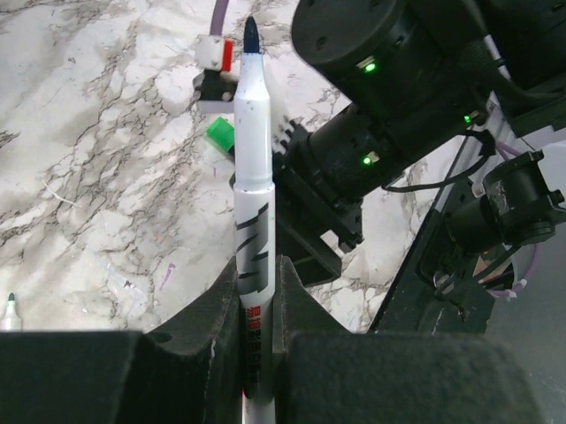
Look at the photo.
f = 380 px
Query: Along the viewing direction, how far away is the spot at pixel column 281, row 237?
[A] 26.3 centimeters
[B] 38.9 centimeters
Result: A
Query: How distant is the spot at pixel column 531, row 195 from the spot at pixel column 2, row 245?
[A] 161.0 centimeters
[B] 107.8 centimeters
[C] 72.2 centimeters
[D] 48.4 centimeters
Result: D
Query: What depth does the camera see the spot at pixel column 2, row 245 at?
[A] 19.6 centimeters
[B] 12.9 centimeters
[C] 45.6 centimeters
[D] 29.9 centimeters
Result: D
